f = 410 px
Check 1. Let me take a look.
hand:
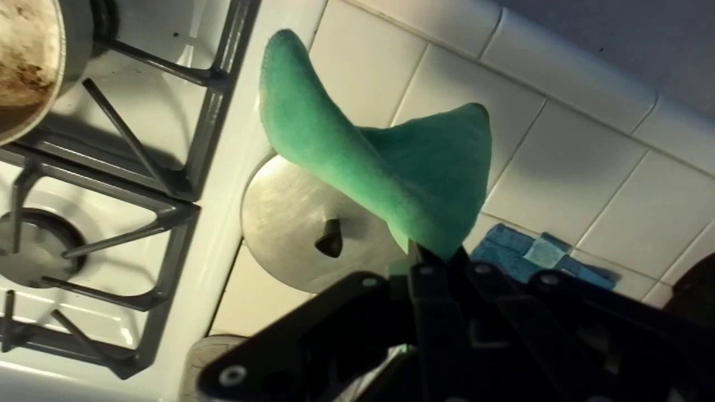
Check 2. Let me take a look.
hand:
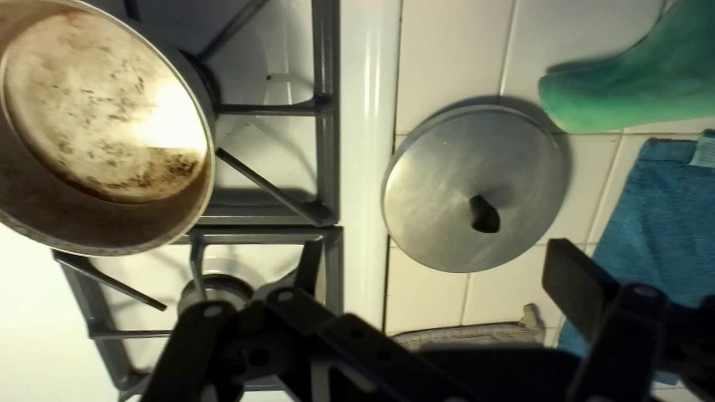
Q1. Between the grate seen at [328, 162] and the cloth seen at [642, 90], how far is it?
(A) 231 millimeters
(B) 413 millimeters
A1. (A)

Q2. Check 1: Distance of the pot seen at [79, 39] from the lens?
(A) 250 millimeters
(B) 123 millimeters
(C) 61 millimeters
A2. (A)

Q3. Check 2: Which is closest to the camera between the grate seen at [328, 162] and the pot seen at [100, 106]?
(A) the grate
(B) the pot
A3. (B)

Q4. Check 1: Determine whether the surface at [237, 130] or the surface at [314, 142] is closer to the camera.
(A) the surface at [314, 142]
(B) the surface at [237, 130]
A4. (A)

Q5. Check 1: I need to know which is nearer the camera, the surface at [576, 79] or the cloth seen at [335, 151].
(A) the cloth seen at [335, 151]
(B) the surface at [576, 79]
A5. (A)

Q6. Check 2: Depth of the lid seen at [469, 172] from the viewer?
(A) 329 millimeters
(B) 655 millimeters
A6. (A)

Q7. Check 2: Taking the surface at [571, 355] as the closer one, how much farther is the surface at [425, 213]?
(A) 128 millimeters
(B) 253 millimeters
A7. (B)

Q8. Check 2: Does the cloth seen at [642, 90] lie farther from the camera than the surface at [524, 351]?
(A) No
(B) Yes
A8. (B)

